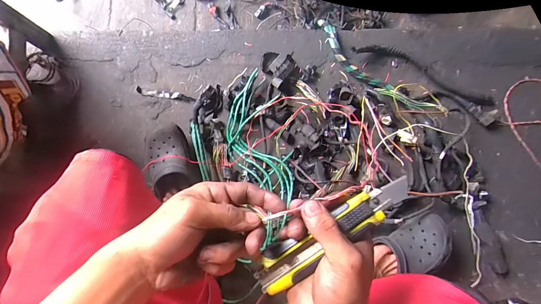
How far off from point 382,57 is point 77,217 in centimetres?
79.3

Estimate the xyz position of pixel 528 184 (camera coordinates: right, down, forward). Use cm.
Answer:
(65.7, 8.4, 72.7)

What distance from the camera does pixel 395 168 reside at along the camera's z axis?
798 millimetres

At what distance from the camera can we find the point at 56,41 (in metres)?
0.815

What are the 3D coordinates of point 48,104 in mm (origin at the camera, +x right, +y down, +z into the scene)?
(-618, -132, 795)

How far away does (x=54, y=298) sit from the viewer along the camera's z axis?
0.709 feet

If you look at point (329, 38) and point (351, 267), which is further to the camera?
point (329, 38)

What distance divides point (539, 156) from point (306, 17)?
2.886 ft

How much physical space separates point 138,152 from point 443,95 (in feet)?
2.814

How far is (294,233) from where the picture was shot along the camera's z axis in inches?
9.84

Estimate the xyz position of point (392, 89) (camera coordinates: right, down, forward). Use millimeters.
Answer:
(331, -171, 777)

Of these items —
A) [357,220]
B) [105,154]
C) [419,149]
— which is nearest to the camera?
[357,220]

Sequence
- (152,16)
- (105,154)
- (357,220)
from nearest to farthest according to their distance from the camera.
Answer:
1. (357,220)
2. (105,154)
3. (152,16)

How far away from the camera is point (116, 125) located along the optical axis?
795mm

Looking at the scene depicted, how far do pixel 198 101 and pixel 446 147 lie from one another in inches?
25.86

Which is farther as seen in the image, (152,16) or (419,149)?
(152,16)

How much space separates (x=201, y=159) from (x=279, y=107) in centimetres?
25.0

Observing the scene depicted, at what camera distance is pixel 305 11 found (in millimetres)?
1126

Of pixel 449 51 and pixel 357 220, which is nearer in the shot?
pixel 357 220

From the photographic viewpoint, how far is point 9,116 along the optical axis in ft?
1.832

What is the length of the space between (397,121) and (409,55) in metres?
0.183

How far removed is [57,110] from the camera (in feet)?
2.614

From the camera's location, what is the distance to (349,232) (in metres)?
0.247
